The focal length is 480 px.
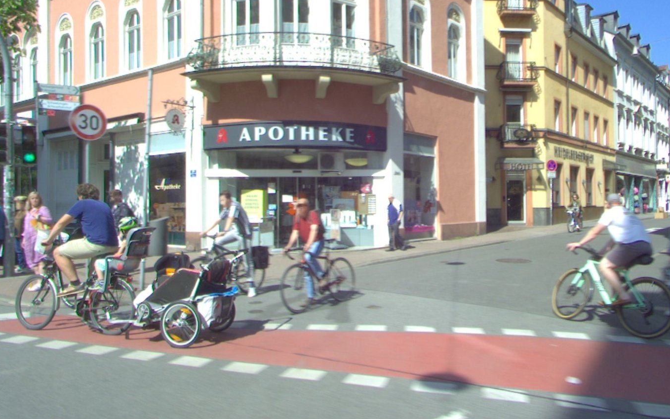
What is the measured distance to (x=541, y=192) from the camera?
24217 millimetres

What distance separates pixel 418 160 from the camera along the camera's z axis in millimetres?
18524

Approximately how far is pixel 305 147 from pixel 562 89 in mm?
18189

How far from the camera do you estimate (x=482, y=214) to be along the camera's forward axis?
19.5 m

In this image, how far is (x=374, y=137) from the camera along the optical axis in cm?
1515

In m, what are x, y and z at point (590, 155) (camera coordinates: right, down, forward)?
(15.96, -3.18, 29.01)

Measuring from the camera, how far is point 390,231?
14585mm

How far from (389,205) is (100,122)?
8.42m

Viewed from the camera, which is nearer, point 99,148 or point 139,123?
point 139,123

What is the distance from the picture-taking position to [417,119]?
53.9 feet

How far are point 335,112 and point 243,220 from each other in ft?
22.8

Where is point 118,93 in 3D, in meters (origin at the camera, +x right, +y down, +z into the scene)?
(-7.71, -4.01, 17.85)

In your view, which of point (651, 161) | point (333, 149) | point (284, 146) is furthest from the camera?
point (651, 161)

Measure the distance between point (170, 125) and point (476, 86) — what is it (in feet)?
38.7

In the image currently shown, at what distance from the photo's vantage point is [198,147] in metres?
15.1

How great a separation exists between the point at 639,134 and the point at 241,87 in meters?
36.6

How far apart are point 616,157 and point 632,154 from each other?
3984 mm

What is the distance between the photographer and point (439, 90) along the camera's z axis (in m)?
17.4

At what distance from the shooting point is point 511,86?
2386 cm

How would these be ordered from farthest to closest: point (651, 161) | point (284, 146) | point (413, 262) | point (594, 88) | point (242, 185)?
point (651, 161)
point (594, 88)
point (242, 185)
point (284, 146)
point (413, 262)

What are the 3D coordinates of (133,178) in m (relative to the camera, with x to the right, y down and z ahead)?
(-7.06, -1.06, 17.63)

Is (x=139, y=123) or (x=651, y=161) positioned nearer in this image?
(x=139, y=123)

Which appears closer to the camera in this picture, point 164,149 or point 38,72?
point 164,149
